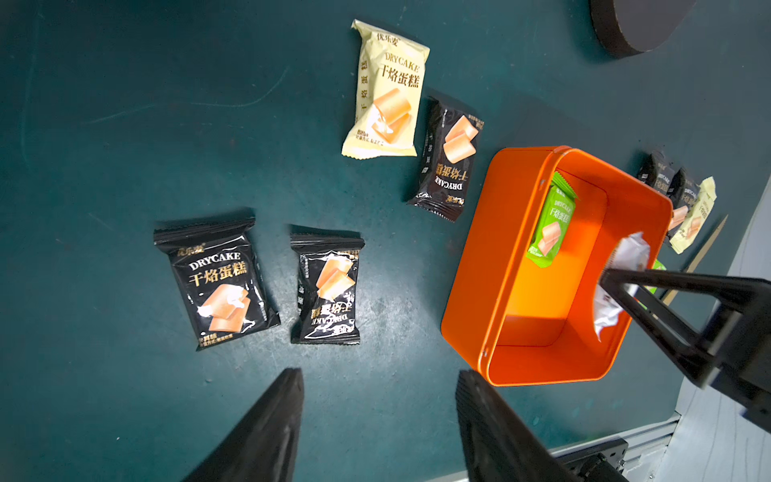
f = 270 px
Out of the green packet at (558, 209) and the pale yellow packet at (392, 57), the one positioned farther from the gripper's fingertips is the green packet.
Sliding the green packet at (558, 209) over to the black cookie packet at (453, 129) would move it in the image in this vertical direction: up.
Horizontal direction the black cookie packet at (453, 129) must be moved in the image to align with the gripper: left.
